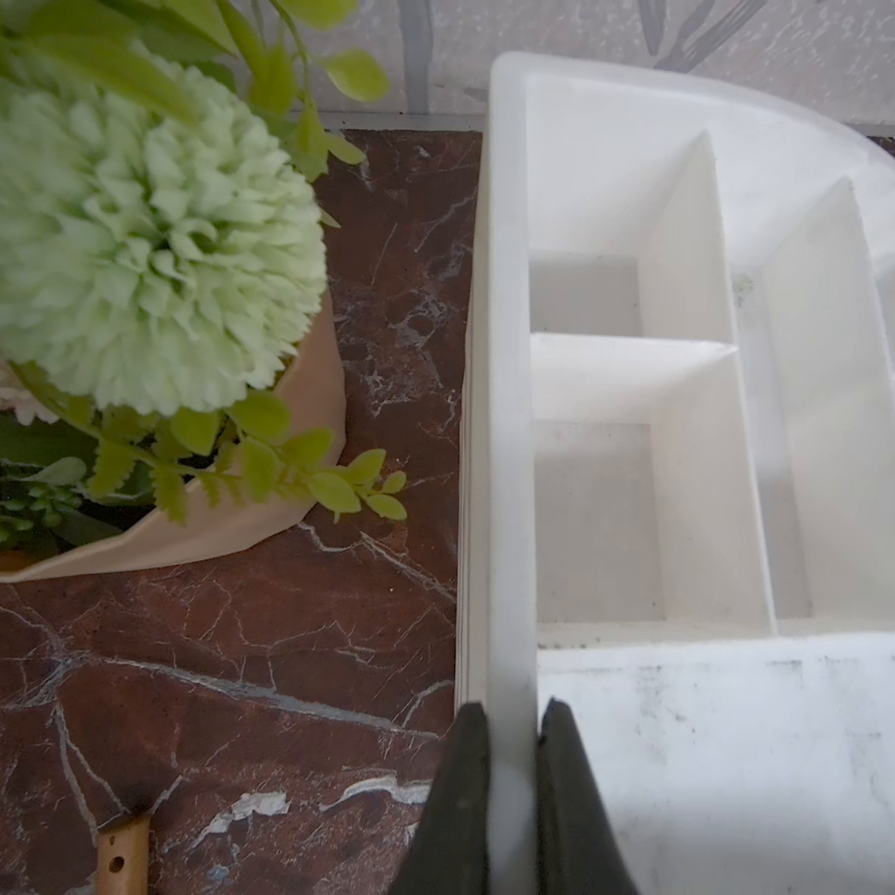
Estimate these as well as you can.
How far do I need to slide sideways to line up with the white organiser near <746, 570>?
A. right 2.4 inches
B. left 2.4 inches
A
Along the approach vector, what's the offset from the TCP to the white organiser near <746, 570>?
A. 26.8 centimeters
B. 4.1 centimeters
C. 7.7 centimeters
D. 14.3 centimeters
B
